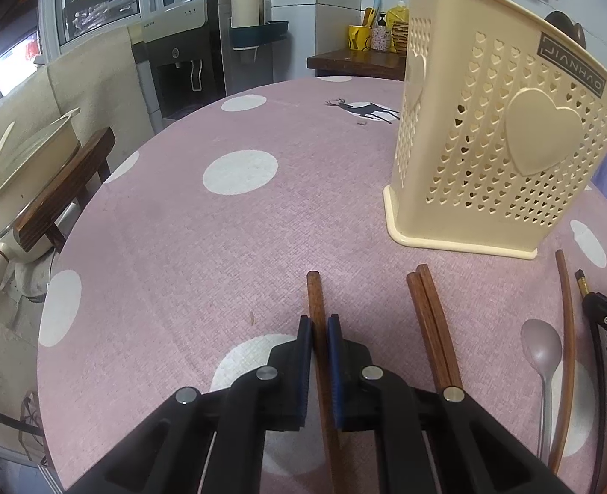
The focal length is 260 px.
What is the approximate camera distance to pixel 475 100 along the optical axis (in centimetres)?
8.2

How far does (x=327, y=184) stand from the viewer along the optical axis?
20.6cm

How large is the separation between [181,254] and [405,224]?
0.489ft

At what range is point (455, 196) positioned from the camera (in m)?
0.13

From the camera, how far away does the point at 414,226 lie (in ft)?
0.50

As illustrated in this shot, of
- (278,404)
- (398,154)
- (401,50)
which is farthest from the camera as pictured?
(401,50)

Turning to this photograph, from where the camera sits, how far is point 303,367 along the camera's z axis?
0.08 metres

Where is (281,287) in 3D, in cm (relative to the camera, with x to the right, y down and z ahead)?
(-1.2, 2.3, 14.7)

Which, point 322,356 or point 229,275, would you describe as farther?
point 229,275

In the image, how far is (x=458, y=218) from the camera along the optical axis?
14.1 cm

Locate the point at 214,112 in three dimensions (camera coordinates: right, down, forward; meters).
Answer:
(-0.132, -0.197, 0.334)

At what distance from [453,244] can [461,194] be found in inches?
1.63

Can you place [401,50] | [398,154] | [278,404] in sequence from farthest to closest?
1. [401,50]
2. [398,154]
3. [278,404]

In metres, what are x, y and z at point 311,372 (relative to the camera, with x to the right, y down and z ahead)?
(0.003, 0.059, 0.114)

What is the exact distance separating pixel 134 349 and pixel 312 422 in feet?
0.35

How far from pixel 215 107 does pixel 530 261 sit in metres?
0.44

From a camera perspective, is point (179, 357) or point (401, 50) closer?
point (179, 357)

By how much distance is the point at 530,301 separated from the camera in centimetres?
12.7

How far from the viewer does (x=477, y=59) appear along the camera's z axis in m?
0.07

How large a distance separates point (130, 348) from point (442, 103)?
206 millimetres

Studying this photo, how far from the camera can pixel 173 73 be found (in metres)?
0.64

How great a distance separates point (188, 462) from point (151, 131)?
1030mm

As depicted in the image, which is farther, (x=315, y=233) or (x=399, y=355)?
(x=315, y=233)
